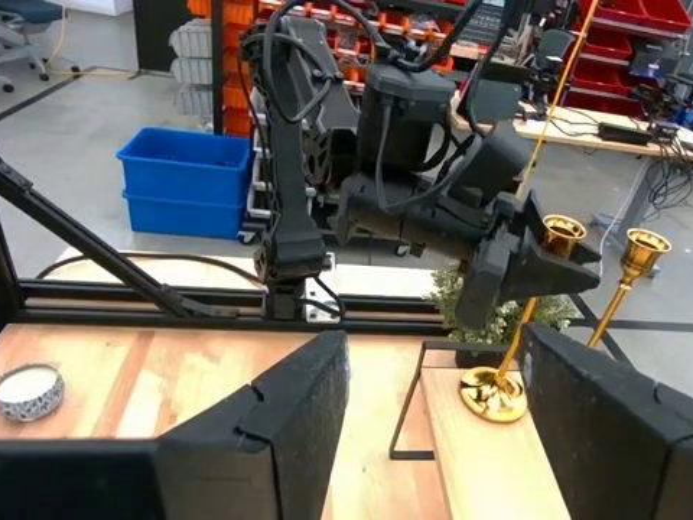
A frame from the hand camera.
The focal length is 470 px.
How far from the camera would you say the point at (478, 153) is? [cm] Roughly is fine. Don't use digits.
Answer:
Thirty-two centimetres.
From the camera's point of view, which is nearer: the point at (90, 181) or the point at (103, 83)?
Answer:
The point at (90, 181).
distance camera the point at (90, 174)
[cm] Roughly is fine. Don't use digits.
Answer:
Two hundred eighty-six centimetres.
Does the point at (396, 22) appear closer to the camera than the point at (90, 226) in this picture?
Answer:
Yes.
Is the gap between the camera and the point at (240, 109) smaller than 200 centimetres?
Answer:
No.
